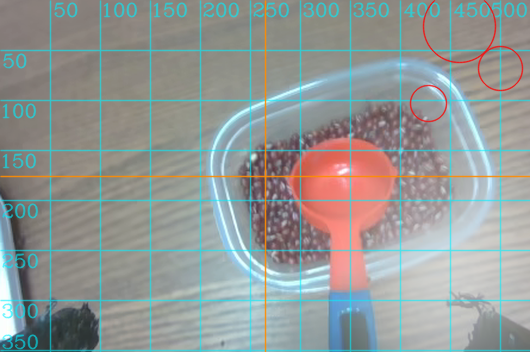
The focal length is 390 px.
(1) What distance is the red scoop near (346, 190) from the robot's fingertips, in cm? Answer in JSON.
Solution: {"answer_cm": 17.2}
